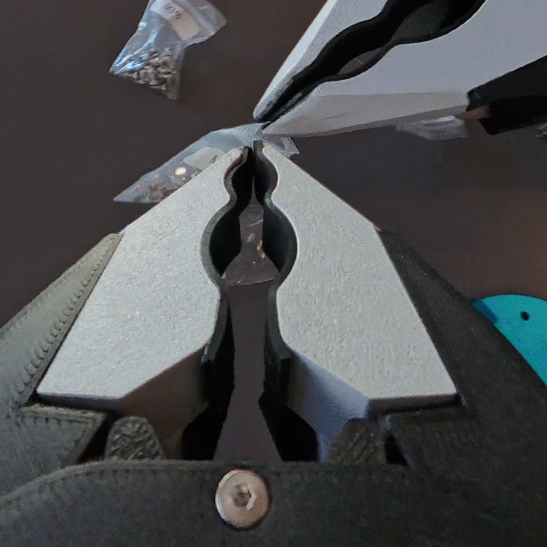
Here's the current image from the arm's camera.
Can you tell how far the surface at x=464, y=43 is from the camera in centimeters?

11.6 centimetres

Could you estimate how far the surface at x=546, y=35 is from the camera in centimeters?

11.0 centimetres

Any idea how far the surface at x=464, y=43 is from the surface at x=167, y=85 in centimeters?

15.0 centimetres

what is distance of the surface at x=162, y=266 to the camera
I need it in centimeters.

8.8 centimetres

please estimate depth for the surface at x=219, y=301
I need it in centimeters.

8.2 centimetres

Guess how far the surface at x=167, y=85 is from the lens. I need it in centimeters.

21.4 centimetres

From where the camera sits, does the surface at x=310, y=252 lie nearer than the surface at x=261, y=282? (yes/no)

yes

